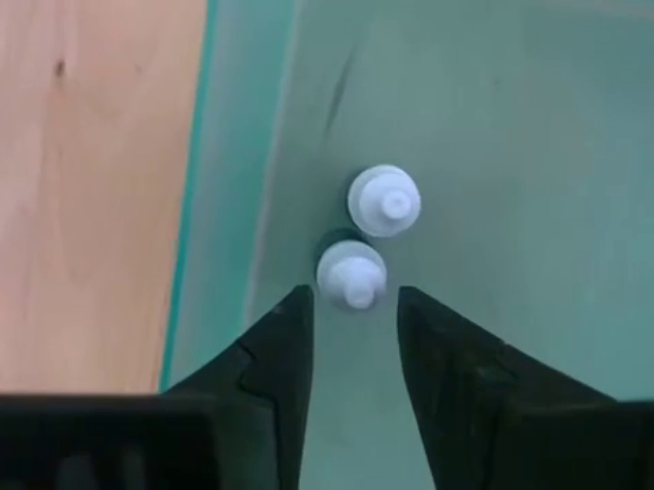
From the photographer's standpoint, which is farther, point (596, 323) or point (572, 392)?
point (596, 323)

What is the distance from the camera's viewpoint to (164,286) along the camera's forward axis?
14.4cm

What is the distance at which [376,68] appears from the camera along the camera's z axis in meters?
0.14

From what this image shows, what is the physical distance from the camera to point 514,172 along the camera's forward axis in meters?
0.14

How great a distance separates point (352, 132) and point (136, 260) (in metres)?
0.08

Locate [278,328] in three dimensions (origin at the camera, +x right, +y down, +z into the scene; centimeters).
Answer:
(-0.9, 1.5, 8.1)

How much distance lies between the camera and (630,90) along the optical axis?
0.456 feet

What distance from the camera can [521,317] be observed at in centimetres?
14.8

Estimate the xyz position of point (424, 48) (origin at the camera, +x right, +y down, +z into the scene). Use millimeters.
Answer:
(29, -60, 136)

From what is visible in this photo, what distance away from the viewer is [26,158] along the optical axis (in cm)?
13.7

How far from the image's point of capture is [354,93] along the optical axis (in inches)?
5.40

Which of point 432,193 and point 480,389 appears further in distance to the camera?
point 432,193

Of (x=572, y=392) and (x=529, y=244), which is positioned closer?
(x=572, y=392)

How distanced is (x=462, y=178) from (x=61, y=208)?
12.9cm

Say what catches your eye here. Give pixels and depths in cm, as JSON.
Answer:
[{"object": "bin", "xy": [583, 204], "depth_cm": 14.4}]

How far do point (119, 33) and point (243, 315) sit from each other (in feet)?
0.32

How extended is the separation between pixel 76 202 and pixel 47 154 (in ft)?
0.06

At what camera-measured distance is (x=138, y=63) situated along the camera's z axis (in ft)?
0.44
